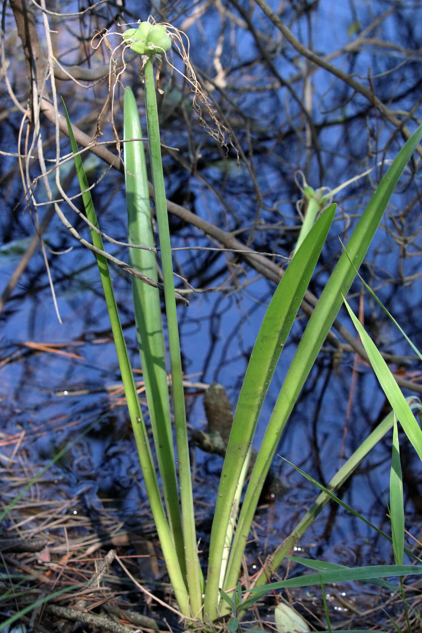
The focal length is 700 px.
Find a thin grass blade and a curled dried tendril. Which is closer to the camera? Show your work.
Thin grass blade: at (396, 500), depth ~ 66.2 cm
Curled dried tendril: at (160, 46), depth ~ 58.6 cm
Depths: 58.6 < 66.2
Closer: curled dried tendril
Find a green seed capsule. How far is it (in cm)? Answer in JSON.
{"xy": [148, 38], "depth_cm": 59.0}
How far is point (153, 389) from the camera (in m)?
0.768
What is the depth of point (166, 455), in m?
0.759
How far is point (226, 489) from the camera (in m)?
0.711
